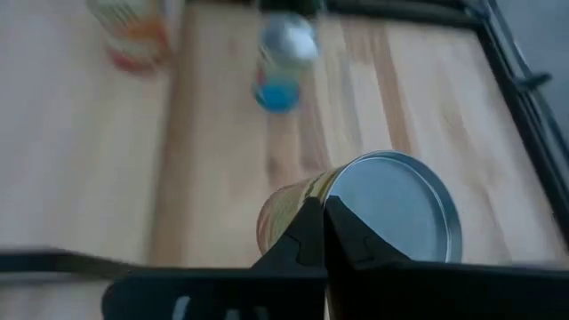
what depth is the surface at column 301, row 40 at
314 mm

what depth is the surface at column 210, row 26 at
429 mm

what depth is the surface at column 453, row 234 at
132 mm

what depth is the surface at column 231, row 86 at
390 mm

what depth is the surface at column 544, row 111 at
448 mm

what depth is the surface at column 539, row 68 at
477 mm

